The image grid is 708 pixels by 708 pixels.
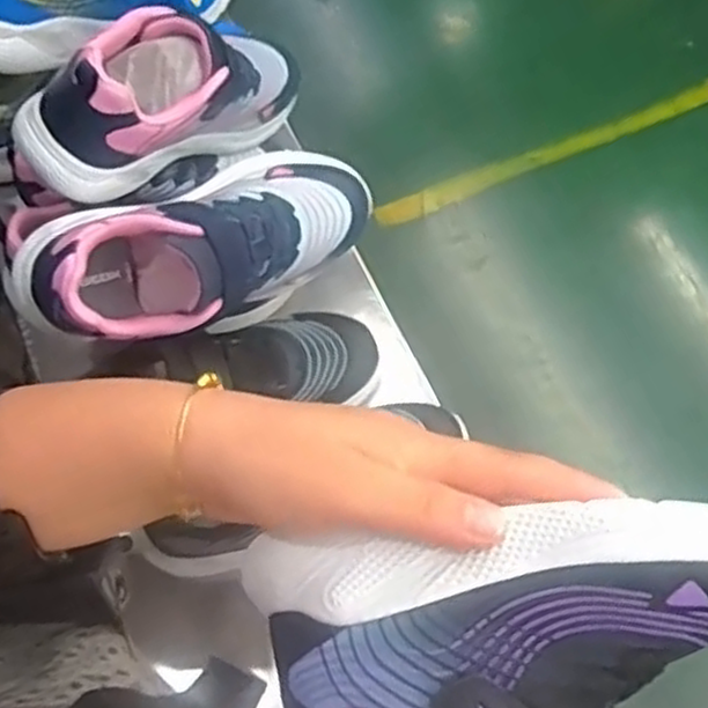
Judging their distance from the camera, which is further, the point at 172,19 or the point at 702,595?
the point at 172,19

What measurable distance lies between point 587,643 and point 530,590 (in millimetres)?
25

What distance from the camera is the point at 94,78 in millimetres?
513

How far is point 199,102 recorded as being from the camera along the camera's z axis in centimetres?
56.2

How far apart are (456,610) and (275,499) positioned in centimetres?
7.1

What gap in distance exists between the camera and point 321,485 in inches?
11.11

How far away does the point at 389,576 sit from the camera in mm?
296

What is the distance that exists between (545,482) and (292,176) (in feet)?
1.15

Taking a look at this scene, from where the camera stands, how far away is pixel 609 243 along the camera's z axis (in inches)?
28.80

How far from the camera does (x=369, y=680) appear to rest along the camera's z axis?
0.29 m

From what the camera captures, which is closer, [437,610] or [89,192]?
[437,610]

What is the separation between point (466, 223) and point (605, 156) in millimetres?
137

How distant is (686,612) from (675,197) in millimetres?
544

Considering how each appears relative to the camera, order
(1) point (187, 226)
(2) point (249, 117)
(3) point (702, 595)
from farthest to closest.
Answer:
(2) point (249, 117), (1) point (187, 226), (3) point (702, 595)

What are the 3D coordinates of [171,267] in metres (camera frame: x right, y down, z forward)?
(-0.117, -0.055, 0.555)

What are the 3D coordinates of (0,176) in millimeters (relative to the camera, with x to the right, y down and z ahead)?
(-290, -146, 712)

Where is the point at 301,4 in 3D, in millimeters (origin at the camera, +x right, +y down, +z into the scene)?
(-51, -338, 844)

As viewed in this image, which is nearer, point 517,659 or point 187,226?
point 517,659

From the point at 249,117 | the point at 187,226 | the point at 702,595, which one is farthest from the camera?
the point at 249,117

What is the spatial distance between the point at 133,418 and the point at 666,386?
0.52 m

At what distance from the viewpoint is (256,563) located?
325 millimetres

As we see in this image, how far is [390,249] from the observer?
0.72m

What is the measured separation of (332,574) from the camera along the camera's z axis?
0.30 metres
